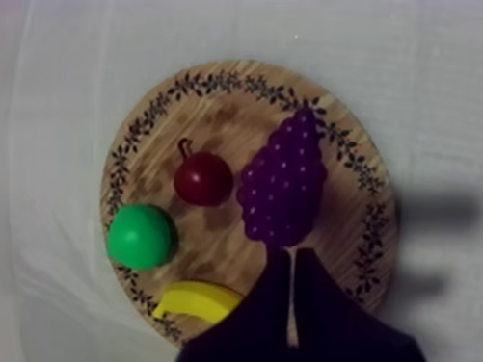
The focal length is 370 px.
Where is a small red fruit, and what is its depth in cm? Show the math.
Location: (201, 179)
Opposite edges: (203, 152), (203, 206)
Size in pixels = 206 − 152 = 54 px
Actual size ≈ 4.9 cm
Depth = focal length × actual size / size in pixels = 370 × 4.9 / 54 = 33.6 cm
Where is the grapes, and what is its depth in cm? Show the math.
Location: (284, 184)
Opposite edges: (247, 236), (319, 146)
Size in pixels = √((319 − 247)² + (236 − 146)²) = 115 px
Actual size ≈ 9.7 cm
Depth = focal length × actual size / size in pixels = 370 × 9.7 / 115 = 31.2 cm
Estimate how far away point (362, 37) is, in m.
0.315
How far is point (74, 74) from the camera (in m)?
0.414
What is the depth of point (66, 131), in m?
0.426
